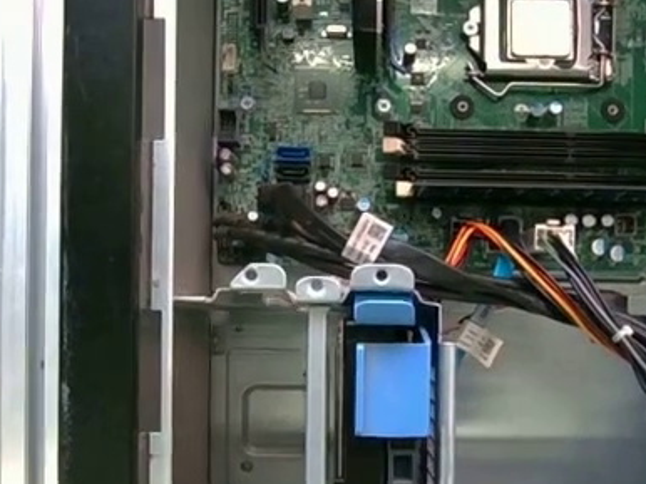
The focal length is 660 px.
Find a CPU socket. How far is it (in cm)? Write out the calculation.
Position in the image: (534, 34)
Opposite edges: (467, 39), (611, 37)
Apparent size = √((611 − 467)² + (39 − 37)²) = 144 px
Physical size ≈ 7.2 cm
Distance = focal length × physical size ÷ apparent size = 660 × 7.2 ÷ 144 = 33.0 cm
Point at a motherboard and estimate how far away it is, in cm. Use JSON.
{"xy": [430, 72], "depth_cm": 32.6}
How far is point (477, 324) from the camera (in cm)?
29.0
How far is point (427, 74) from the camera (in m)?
0.326
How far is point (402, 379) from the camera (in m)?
0.186
